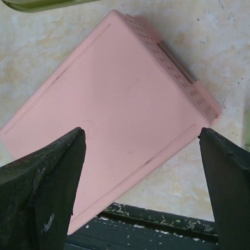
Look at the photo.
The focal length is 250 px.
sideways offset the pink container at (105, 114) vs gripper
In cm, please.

I'd say 5.4 centimetres to the left.

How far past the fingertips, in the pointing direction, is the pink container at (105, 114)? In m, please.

Around 0.114 metres forward.

